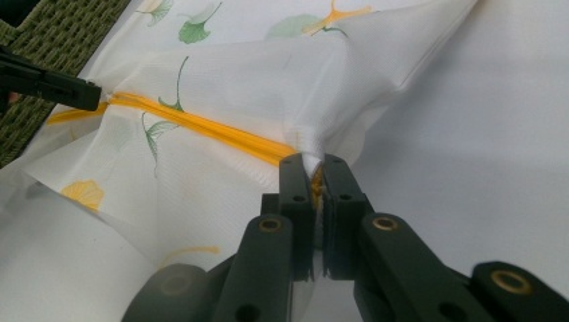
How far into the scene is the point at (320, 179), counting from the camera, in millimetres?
101 millimetres
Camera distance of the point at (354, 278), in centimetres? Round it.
8 centimetres
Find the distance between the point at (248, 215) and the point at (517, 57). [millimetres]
172 millimetres
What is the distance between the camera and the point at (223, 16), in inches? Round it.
12 inches
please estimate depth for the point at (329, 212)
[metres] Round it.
0.08 metres
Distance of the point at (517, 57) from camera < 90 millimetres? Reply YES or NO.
NO
